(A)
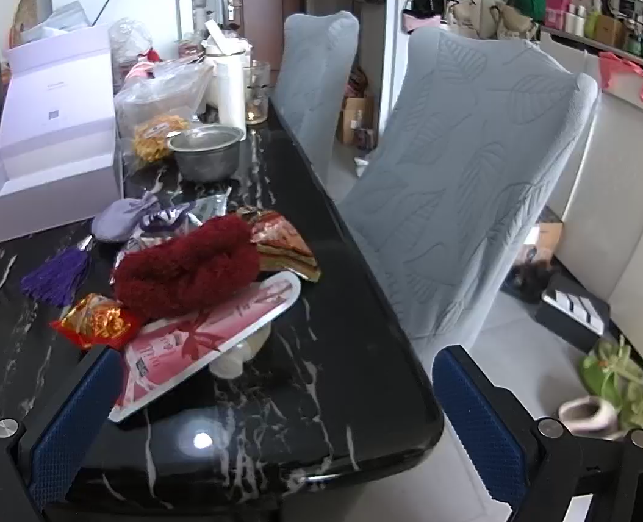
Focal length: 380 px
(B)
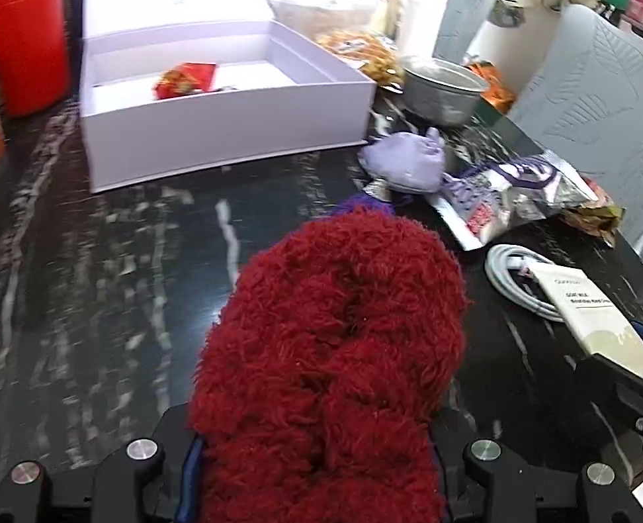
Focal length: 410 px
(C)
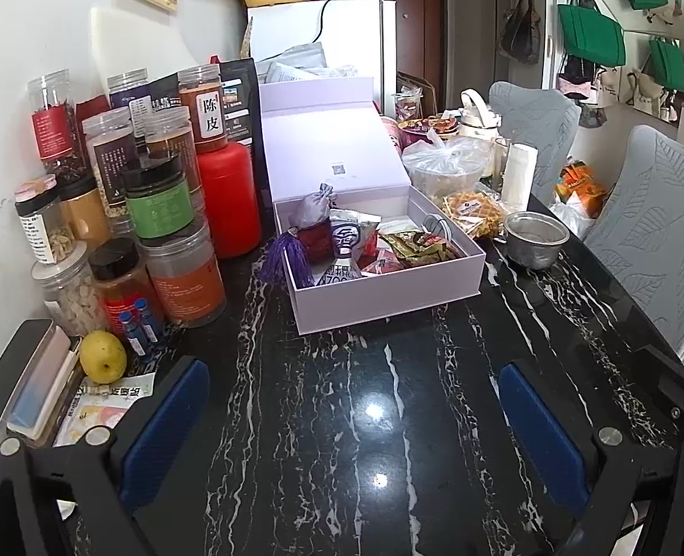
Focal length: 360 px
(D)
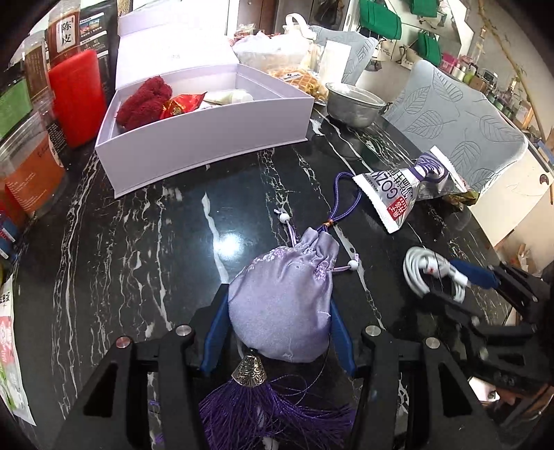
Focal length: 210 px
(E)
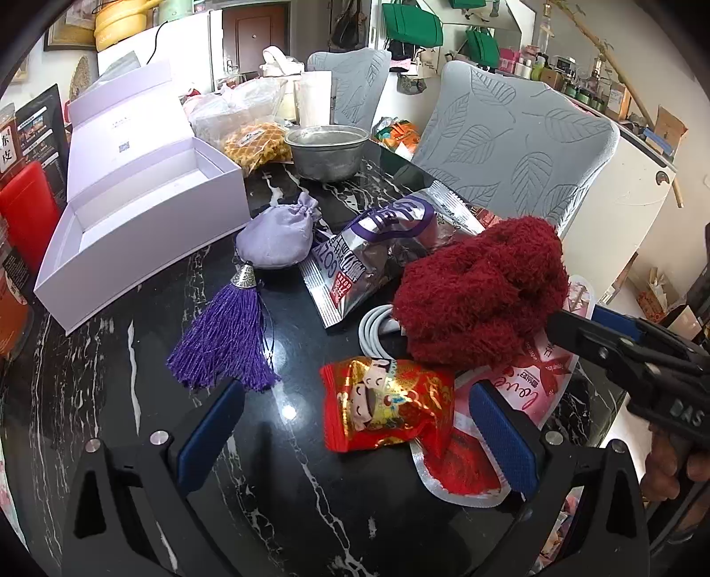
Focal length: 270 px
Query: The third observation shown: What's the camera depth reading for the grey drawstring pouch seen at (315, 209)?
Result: ~44.1 cm
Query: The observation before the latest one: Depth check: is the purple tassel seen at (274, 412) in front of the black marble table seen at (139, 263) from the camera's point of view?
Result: yes
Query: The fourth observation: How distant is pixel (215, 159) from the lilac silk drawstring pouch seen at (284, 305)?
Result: ~15.9 cm
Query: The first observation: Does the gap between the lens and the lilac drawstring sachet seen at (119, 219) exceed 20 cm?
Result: yes
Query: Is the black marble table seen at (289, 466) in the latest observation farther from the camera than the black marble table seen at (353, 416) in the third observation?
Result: no
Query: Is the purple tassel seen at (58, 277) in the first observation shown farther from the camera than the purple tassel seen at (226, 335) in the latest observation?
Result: yes
